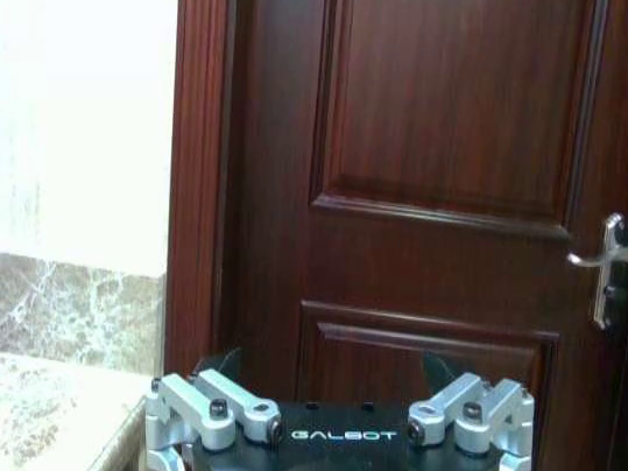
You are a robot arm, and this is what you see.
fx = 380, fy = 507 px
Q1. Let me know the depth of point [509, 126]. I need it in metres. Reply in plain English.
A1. From the lens, point [509, 126] is about 0.600 m away.

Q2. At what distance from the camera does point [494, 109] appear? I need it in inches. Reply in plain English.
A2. From where the picture was taken, point [494, 109] is about 23.5 in away.

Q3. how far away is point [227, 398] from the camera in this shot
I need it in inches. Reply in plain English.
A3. Point [227, 398] is at a depth of 5.5 in.

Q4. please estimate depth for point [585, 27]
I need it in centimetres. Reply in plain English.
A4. The depth of point [585, 27] is 58.6 cm.

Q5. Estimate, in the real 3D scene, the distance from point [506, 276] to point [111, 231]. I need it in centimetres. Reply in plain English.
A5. Point [506, 276] and point [111, 231] are 60.6 cm apart.

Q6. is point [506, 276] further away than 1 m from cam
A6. no

